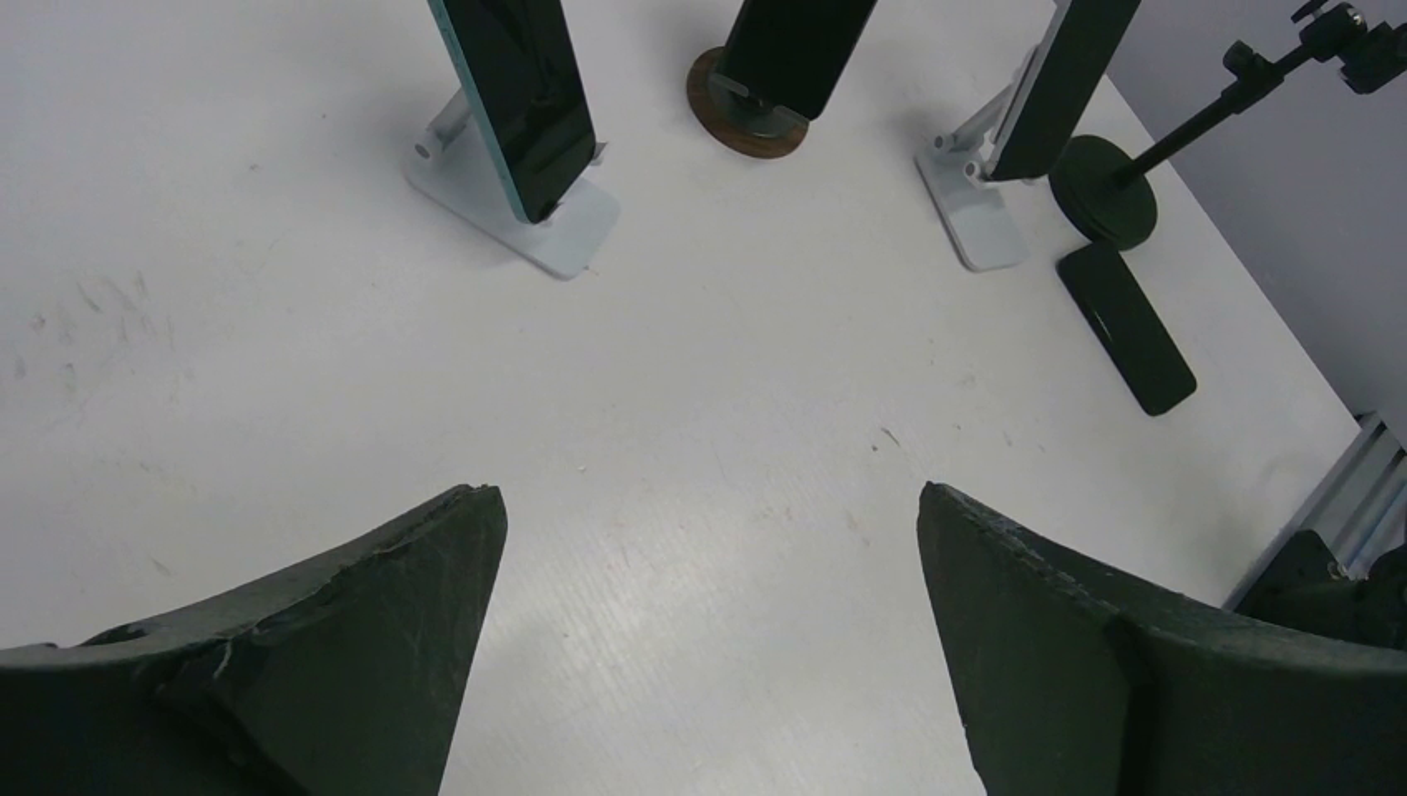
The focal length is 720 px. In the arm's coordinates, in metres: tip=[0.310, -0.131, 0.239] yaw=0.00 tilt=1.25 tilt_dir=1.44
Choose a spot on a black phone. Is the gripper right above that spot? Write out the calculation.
Black phone: pixel (793, 37)
Spot straight below the gripper: (543, 591)
Error right in the picture ≈ 0.113 m
Error up in the picture ≈ 0.323 m
Picture right, in the arm's axes = (cos(yaw), sin(yaw)) = (cos(0.00), sin(0.00)) = (1.000, 0.000)
Picture up, in the arm's axes = (-sin(yaw), cos(yaw)) = (0.000, 1.000)
Move = error right × picture right + error up × picture up = 0.113 × (1.000, 0.000) + 0.323 × (0.000, 1.000) = (0.113, 0.323) m
New position = tip + move = (0.310, -0.131) + (0.113, 0.323) = (0.423, 0.192) m
Distance to move = √(0.113² + 0.323²) = 0.342 m
Lined up (within 0.02 m)? 0.342 ≥ 0.02, so no
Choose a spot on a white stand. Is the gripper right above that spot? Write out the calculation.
White stand: pixel (447, 165)
Spot straight below the gripper: (543, 591)
Error right in the picture ≈ -0.072 m
Error up in the picture ≈ 0.229 m
Picture right, in the arm's axes = (cos(yaw), sin(yaw)) = (cos(0.00), sin(0.00)) = (1.000, 0.000)
Picture up, in the arm's axes = (-sin(yaw), cos(yaw)) = (0.000, 1.000)
Move = error right × picture right + error up × picture up = -0.072 × (1.000, 0.000) + 0.229 × (0.000, 1.000) = (-0.072, 0.229) m
New position = tip + move = (0.310, -0.131) + (-0.072, 0.229) = (0.238, 0.098) m
Distance to move = √((-0.072)² + 0.229²) = 0.240 m
Lined up (within 0.02 m)? 0.240 ≥ 0.02, so no
